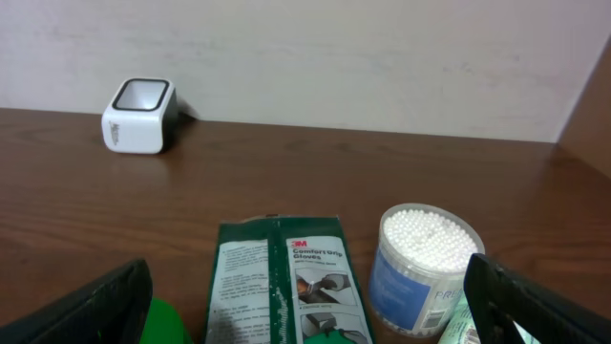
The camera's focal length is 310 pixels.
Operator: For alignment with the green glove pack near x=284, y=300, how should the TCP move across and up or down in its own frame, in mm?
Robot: Left by 16 mm / down by 135 mm
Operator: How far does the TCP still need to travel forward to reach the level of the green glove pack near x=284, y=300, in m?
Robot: 0.118 m
